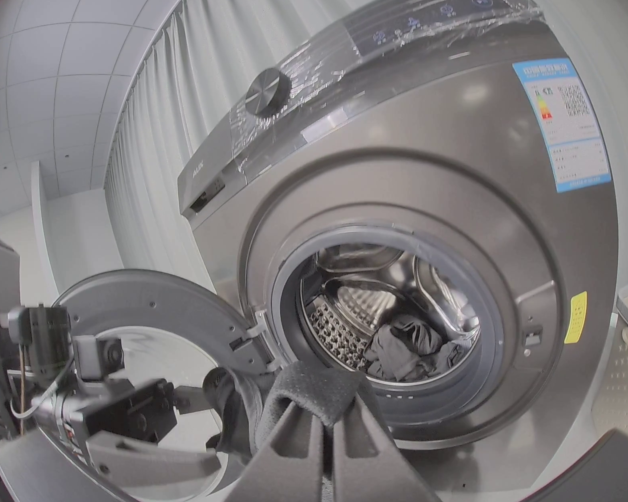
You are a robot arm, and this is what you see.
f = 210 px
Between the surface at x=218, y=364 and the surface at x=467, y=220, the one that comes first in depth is the surface at x=467, y=220.
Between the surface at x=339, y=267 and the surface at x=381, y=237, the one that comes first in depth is the surface at x=381, y=237.
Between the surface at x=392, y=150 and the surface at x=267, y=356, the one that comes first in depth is the surface at x=392, y=150.
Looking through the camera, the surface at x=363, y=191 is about 202mm away.
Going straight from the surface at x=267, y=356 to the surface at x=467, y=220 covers 370mm.
